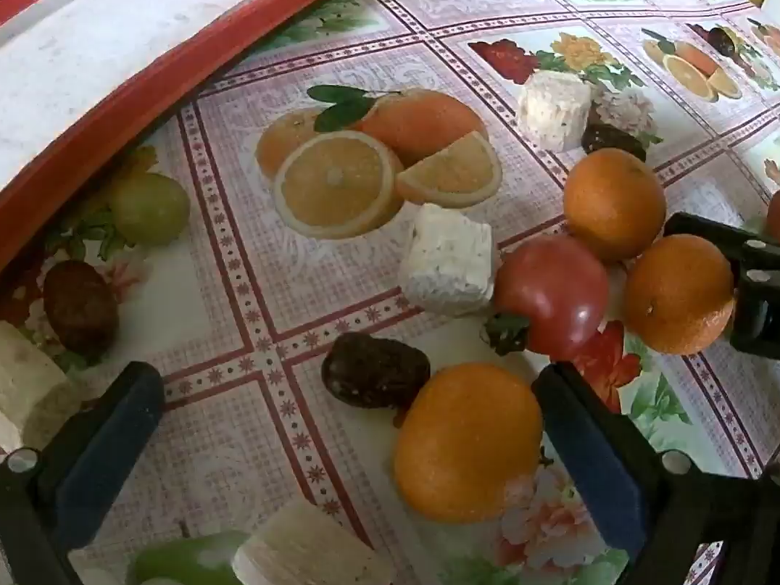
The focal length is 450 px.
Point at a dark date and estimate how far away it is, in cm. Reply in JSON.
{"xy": [374, 370], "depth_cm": 10.1}
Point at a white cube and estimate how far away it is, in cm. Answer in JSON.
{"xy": [448, 259], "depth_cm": 10.6}
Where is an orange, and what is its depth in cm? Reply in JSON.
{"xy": [468, 444], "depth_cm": 7.5}
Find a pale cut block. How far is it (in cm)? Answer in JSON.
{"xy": [312, 567], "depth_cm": 6.6}
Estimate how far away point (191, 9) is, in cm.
21.7
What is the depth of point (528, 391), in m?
0.09
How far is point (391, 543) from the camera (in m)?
0.09
